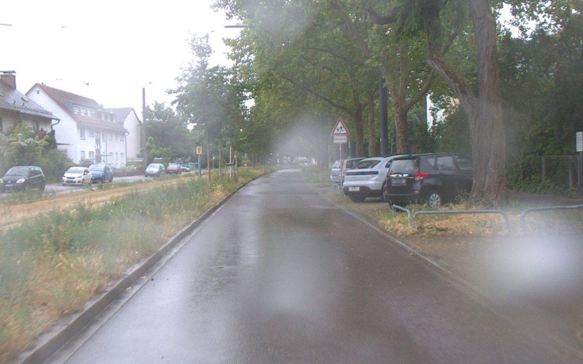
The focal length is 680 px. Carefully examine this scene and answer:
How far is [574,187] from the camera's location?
835 inches

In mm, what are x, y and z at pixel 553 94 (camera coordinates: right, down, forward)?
(8535, -2712, 22030)

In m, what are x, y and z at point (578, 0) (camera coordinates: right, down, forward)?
(9.31, -5.62, 21.86)

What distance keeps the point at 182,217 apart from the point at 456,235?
20.7 ft

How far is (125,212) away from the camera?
52.3 ft

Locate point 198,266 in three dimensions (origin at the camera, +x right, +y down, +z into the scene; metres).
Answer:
(-1.38, 1.19, 10.11)

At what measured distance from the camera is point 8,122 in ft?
203

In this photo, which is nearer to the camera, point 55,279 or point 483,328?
point 483,328

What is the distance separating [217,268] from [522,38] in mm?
22832

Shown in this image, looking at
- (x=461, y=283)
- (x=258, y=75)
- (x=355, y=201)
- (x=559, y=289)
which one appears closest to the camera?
(x=559, y=289)

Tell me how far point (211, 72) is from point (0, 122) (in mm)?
36778

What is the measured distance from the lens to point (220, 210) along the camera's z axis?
70.2ft

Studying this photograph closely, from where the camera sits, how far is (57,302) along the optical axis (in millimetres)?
6260

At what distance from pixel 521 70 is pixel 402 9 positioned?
12.9 meters

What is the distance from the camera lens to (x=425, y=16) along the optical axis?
18.0 meters

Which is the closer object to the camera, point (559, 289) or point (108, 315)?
point (108, 315)

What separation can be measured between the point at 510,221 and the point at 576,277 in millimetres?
4744

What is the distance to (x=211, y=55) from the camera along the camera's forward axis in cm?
3121

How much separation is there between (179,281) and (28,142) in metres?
47.3

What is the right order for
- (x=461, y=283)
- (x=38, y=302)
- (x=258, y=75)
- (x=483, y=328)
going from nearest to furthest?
(x=483, y=328), (x=38, y=302), (x=461, y=283), (x=258, y=75)

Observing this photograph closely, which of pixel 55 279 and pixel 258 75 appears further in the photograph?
pixel 258 75

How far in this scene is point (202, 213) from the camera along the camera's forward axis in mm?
18931

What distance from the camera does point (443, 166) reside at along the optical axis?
19481mm
